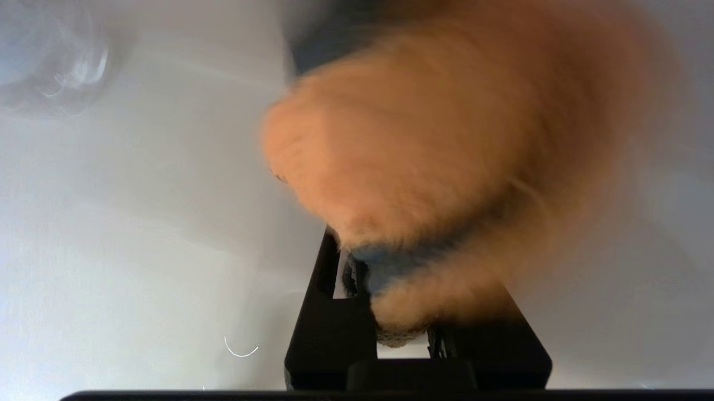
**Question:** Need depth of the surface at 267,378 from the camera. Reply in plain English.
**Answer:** Roughly 0.216 m from the viewpoint.

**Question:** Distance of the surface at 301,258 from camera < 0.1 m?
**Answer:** No

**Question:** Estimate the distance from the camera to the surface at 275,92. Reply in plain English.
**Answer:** I'd say 0.245 m.

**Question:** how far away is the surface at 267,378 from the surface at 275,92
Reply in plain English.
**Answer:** Roughly 0.183 m.

